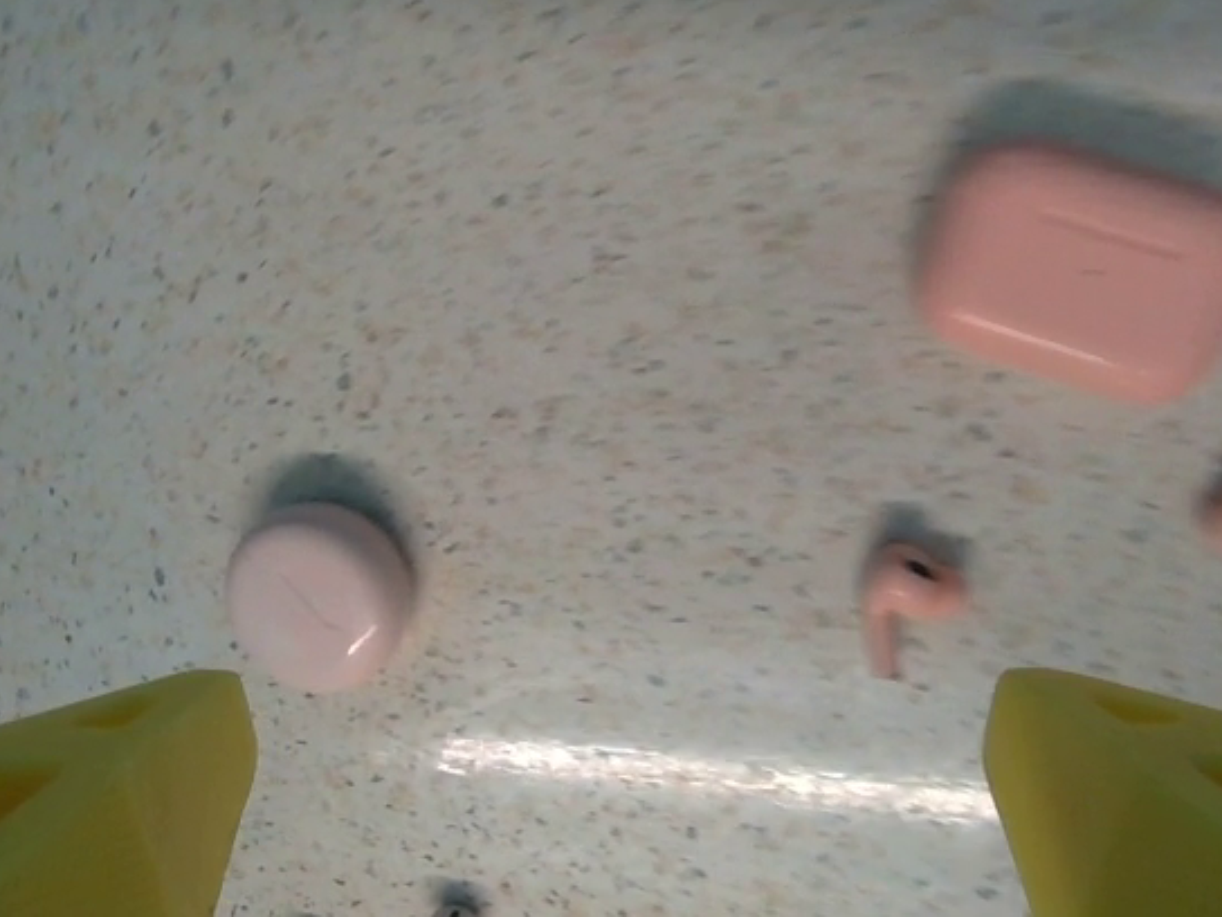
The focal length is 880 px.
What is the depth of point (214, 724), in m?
0.086
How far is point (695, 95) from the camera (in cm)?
19.7
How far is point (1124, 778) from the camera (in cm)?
7.0
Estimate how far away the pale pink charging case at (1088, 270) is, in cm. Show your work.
Real span ≈ 4.2 cm
Opposite edges: (1056, 378), (1120, 165)
Apparent span = √((1120 − 1056)² + (378 − 165)²) = 222 px
Depth = focal length × real span ÷ apparent span = 880 × 4.2 ÷ 222 = 16.6 cm
